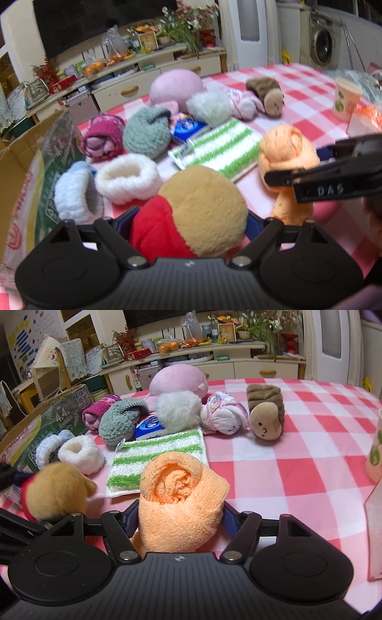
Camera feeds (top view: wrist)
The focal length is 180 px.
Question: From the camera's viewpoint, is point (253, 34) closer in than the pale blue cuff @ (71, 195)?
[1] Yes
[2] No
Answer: 2

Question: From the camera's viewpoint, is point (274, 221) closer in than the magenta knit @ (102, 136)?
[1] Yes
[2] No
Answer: 1

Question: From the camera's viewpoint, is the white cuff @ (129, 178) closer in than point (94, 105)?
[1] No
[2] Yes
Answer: 2

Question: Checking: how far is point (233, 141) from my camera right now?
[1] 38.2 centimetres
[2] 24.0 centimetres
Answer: 2

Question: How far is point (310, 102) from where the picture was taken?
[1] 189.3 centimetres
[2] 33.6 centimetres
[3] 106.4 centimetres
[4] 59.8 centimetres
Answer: 2

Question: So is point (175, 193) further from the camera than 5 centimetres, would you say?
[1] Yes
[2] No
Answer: 1

